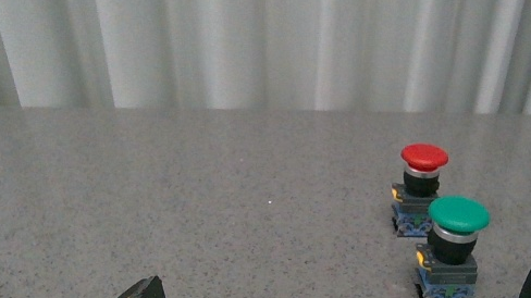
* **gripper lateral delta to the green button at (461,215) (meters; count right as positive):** +0.097
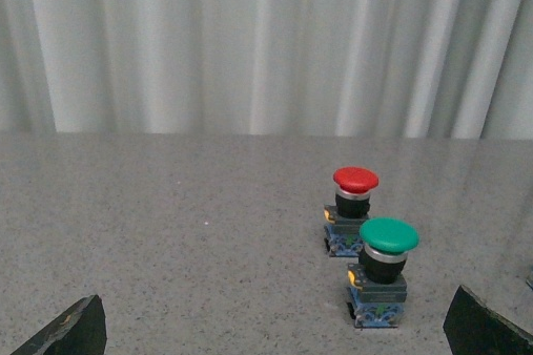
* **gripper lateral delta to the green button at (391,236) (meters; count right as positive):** +0.097
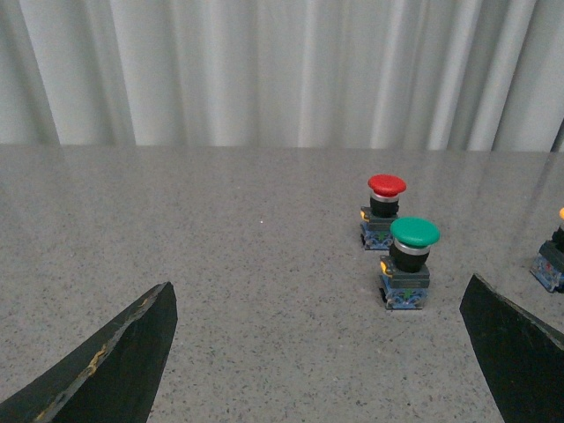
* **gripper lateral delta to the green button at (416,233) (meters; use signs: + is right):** +0.097
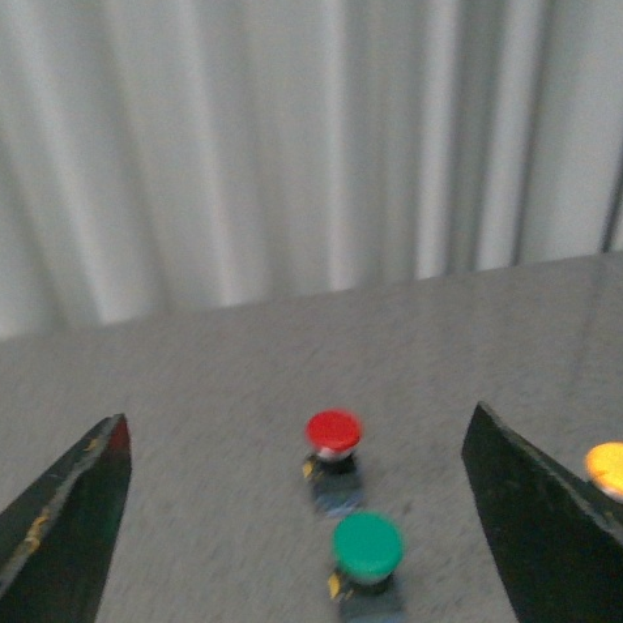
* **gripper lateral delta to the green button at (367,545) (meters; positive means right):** +0.059
